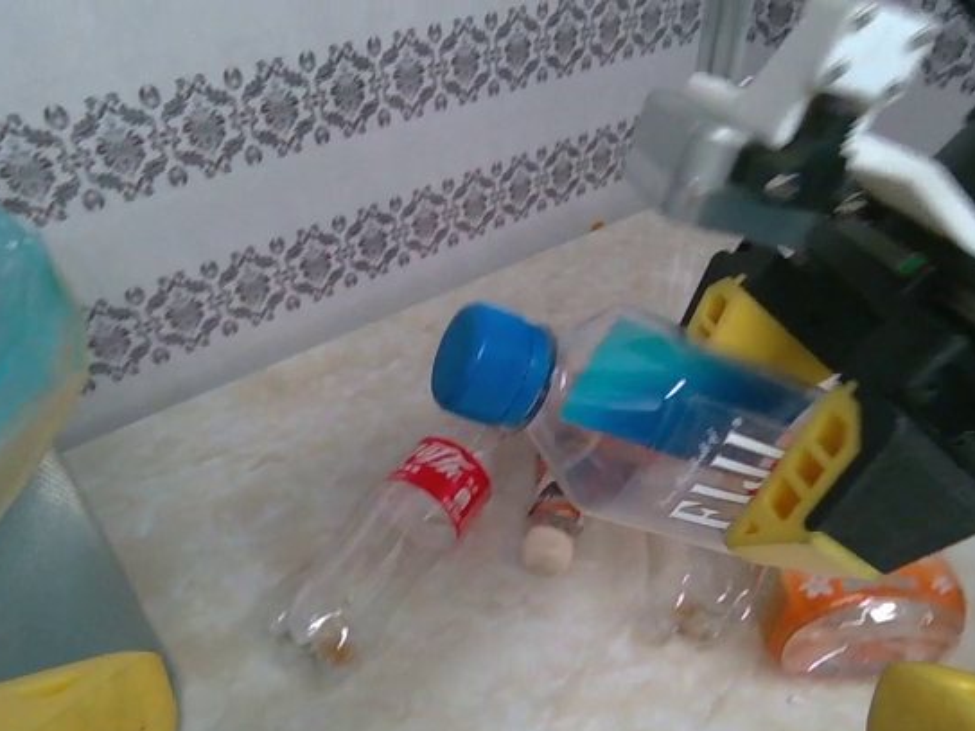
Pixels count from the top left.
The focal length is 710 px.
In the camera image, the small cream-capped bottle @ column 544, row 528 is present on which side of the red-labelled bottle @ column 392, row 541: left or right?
Right
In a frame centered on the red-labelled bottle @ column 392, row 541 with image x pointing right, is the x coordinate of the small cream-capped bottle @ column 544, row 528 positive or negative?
Positive
